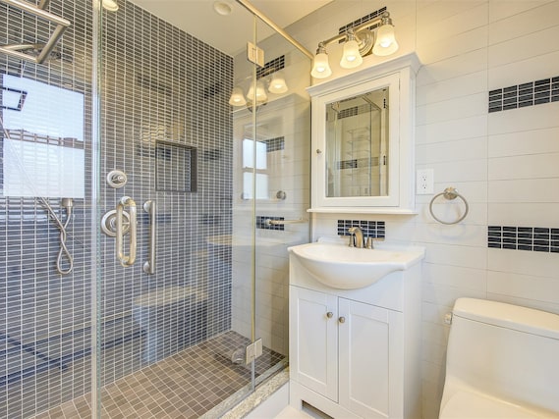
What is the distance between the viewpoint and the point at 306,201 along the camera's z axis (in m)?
1.78

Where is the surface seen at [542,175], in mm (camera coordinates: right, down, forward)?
(1088, -142, 976)

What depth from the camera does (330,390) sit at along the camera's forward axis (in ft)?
4.18

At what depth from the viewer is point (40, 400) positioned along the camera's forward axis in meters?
1.45

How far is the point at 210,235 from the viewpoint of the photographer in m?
2.01

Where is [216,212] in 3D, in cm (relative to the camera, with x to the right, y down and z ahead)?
(-48, 2, 200)

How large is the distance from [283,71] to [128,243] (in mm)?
1515

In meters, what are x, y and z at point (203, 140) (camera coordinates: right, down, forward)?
(-0.58, -0.54, 2.00)

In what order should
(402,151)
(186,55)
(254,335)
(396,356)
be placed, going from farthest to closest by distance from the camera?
(186,55) > (254,335) > (402,151) > (396,356)

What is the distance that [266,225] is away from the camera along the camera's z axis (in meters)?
1.77

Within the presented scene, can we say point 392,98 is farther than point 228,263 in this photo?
No

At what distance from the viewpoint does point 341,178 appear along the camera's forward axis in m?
1.55

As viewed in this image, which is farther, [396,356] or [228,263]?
[228,263]

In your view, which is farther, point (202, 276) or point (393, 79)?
point (202, 276)

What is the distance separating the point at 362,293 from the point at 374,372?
0.35 m

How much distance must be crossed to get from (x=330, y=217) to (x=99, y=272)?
4.22ft

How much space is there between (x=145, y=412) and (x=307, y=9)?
8.85 feet

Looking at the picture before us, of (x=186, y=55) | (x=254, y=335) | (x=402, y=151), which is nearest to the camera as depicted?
(x=402, y=151)

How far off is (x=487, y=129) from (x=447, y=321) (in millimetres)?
920

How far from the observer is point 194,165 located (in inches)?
77.9

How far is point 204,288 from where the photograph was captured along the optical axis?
2022 millimetres

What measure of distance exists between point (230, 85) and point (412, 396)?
2.18 m

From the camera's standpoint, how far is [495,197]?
1080 mm
